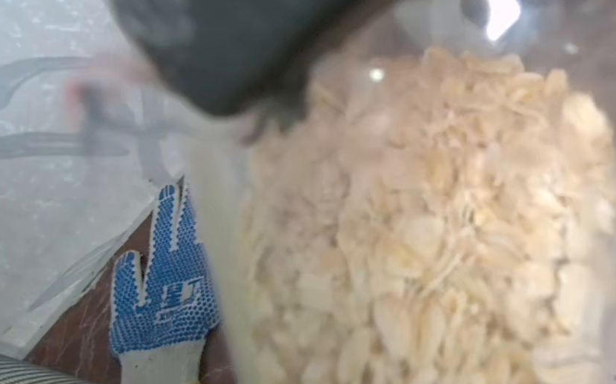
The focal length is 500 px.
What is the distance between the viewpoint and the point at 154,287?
1.735 ft

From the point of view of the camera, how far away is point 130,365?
48.7cm

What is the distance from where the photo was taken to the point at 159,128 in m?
0.596

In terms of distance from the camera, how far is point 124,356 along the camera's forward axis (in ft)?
1.621

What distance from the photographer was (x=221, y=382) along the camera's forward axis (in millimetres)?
451

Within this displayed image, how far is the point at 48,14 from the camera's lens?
1.600 feet

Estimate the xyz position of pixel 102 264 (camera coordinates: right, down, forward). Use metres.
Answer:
(-0.195, 0.063, 0.589)

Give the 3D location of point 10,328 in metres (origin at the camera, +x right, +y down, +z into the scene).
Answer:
(-0.276, 0.117, 0.601)

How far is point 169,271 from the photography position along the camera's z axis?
529mm

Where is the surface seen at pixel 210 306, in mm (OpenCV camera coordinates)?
(-76, 88, 480)

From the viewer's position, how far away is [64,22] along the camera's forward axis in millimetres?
498

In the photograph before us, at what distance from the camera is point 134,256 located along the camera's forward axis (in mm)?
562
